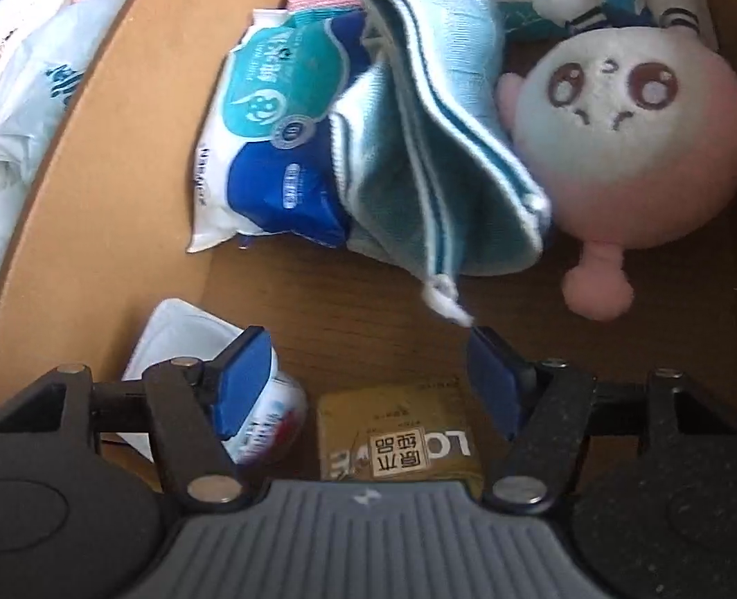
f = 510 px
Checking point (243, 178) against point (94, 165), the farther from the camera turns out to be point (243, 178).
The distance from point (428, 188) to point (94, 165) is 0.14 m.
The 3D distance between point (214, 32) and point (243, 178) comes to 0.09 m.
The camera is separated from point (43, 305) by 0.18 m.
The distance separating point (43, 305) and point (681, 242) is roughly 0.27 m.
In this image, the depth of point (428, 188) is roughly 0.18 m.
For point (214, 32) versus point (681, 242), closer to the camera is point (681, 242).
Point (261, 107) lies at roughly 0.24 m from the camera.
